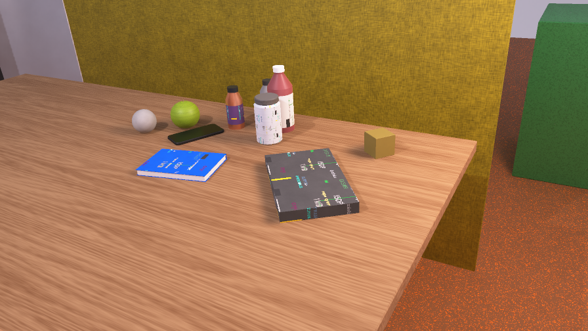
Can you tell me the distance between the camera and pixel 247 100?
1843 mm

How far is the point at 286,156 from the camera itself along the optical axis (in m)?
1.096

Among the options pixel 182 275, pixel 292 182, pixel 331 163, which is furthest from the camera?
pixel 331 163

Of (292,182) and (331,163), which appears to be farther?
(331,163)

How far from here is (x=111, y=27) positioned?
2.050m

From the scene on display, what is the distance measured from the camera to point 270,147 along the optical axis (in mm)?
1209

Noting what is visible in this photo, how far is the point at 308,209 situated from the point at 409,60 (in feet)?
2.545

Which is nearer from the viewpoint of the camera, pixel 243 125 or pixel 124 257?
pixel 124 257

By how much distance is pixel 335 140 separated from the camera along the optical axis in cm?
122.6

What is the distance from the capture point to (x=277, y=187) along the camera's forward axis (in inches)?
38.02

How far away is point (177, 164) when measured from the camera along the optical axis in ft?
3.642

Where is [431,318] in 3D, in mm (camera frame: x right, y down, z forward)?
(424, 473, 1466)

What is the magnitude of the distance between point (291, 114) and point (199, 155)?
284 millimetres

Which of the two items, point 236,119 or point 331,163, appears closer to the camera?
point 331,163

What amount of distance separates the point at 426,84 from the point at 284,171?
667mm

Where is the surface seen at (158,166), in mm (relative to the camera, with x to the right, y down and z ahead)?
(-315, 2, 1106)

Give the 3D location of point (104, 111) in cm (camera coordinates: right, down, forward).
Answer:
(-61.2, -17.4, 153.0)

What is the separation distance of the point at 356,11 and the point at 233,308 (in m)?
1.085

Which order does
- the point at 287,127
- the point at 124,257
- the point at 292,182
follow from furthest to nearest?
the point at 287,127
the point at 292,182
the point at 124,257

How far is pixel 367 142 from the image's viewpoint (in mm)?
1137

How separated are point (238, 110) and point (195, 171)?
0.974 ft

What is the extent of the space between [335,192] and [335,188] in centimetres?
1.9

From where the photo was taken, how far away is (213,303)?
27.79 inches
